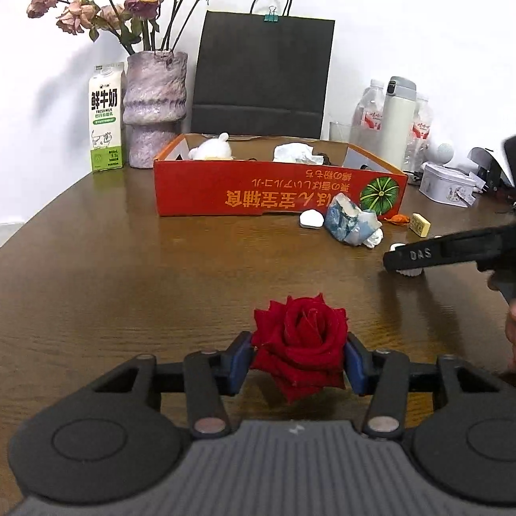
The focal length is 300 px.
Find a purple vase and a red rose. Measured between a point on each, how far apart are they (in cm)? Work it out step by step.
Purple vase: at (156, 76), depth ~ 41.4 cm
Red rose: at (299, 339), depth ~ 13.1 cm
Offset in the image plane ~ 45.9 cm
Depth offset = 41.4 - 13.1 = 28.3 cm
Straight-line distance = sqrt(offset in the image plane**2 + depth offset**2) = sqrt(45.9**2 + 28.3**2) = 53.9 cm
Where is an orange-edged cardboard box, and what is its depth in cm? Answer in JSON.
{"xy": [246, 185], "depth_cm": 33.5}
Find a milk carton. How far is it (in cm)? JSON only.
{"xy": [107, 85], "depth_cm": 41.3}
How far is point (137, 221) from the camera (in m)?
0.321
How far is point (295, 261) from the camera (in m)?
0.286
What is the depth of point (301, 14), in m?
0.482
